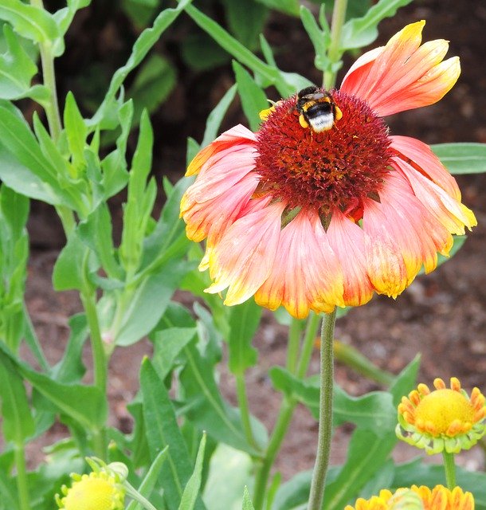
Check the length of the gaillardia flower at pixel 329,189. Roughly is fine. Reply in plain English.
It's 74 millimeters long.
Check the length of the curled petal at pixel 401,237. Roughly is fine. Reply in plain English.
It's 26 millimeters long.
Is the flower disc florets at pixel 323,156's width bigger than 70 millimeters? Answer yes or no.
no
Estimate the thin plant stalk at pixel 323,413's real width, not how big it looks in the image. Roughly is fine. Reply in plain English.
Something like 3 millimeters.
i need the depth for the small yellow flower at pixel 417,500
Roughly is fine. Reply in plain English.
265 millimeters from the camera.
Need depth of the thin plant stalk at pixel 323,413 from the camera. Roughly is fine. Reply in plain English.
312 millimeters.
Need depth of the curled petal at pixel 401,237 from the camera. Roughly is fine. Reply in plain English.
Roughly 291 millimeters.
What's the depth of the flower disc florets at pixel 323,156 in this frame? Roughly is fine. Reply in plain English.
Close to 311 millimeters.
